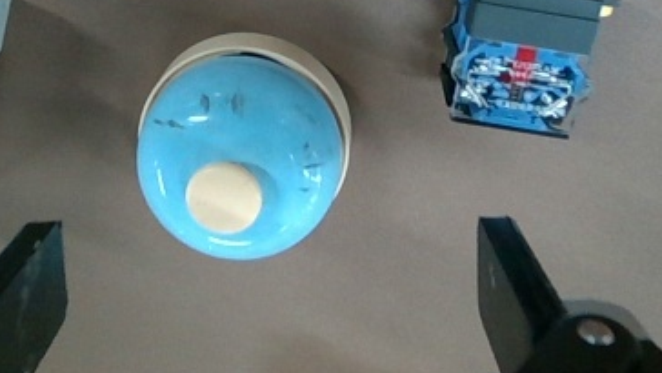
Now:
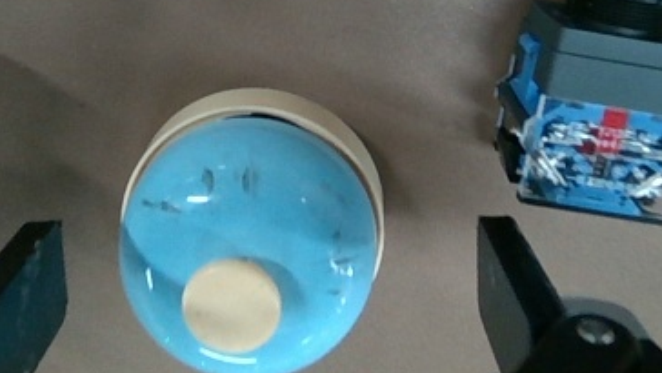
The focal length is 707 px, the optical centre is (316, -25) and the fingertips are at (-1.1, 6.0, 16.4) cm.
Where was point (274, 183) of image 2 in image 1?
[257, 106]
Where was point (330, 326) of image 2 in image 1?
[303, 216]
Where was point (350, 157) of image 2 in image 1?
[320, 86]
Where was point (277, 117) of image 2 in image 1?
[261, 55]
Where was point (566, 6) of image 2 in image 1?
out of view
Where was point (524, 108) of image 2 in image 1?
[458, 47]
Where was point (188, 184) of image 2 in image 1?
[190, 107]
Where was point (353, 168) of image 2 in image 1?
[323, 95]
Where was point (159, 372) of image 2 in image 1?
[170, 253]
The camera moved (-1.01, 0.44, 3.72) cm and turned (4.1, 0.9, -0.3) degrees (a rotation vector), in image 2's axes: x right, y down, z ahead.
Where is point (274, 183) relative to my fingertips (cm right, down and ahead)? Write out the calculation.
Same point in image 1: (257, 106)
Lens distortion: small
Corrected for the turn = (257, 106) rotated by (-4.1, -0.9, 0.3) degrees = (244, 159)
Disparity in x = 244 - 274 = -30 px
Pixels from centre = 244 - 316 = -72 px
Depth = (focal length · move right - pixels from centre · move ahead) / disparity = (707 · (-1.01) - (-72) · 3.72) / (-30) = (-714.07 - (-267.84)) / (-30) = -446.23 / (-30) = 14.9 cm
Right of the camera = (x - centre x) · depth / focal length = (274 - 316) · 14.9 / 707 = -0.9 cm
Down from the camera = (y - centre y) · depth / focal length = (183 - (-25)) · 14.9 / 707 = 4.4 cm
From the fingertips = (right, down, depth) - fingertips = (-0.9, 4.4, 14.9) - (-1.1, 6.0, 16.4) = (0.2, -1.6, -1.5) cm
Would closing now pinch that exact spot? maybe
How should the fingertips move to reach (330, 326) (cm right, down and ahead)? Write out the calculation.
Same point in image 1: (303, 216)
Lens distortion: small
Corrected for the turn = (303, 216) rotated by (-4.1, -0.9, 0.3) degrees = (290, 274)
Disparity in y = 274 - 326 = -52 px
Pixels from centre = 274 - (-25) = 299 px
Depth = (focal length · move down - pixels from centre · move ahead) / disparity = (707 · 0.44 - 299 · 3.72) / (-52) = (311.08 - 1112.28) / (-52) = -801.2 / (-52) = 15.4 cm
Right of the camera = (x - centre x) · depth / focal length = (330 - 316) · 15.4 / 707 = 0.3 cm
Down from the camera = (y - centre y) · depth / focal length = (326 - (-25)) · 15.4 / 707 = 7.6 cm
From the fingertips = (right, down, depth) - fingertips = (0.3, 7.6, 15.4) - (-1.1, 6.0, 16.4) = (1.4, 1.6, -1.0) cm
Would closing now pinch that exact spot? maybe
